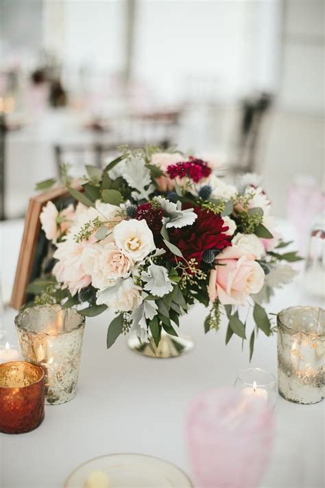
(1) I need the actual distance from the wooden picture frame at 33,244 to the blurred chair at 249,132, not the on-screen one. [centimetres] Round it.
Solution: Just about 310 centimetres.
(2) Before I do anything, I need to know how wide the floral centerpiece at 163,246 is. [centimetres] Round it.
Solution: Probably around 33 centimetres.
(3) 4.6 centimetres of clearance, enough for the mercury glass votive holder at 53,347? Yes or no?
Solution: No
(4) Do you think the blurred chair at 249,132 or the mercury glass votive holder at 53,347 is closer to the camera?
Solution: The closer one is the mercury glass votive holder.
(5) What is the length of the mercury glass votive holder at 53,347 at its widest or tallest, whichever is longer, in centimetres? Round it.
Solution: 12 centimetres.
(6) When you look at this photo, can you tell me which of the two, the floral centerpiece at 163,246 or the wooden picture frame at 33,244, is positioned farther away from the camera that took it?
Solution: That would be the wooden picture frame.
